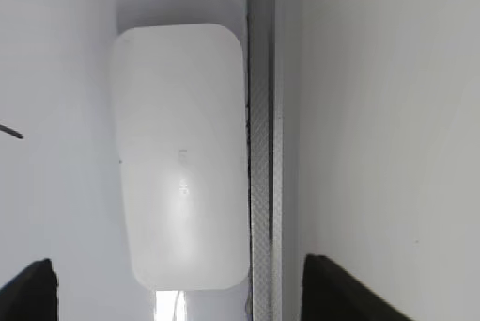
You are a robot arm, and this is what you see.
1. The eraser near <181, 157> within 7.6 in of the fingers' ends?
Yes.
